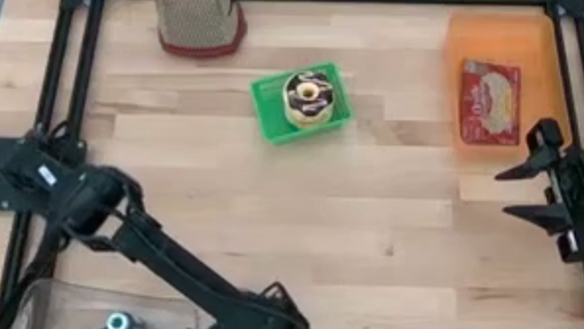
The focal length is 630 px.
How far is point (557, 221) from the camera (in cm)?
81.2
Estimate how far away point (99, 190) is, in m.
0.71
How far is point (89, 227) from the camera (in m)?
0.71
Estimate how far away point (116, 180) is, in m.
0.72
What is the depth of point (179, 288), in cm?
68.2
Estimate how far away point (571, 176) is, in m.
0.84
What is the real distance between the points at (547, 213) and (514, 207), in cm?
4.2
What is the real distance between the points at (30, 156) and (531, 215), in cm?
69.7
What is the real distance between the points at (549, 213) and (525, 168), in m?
0.07
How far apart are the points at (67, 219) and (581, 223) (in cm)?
61.8
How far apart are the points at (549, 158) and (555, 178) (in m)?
0.03
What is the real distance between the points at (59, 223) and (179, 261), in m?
0.15
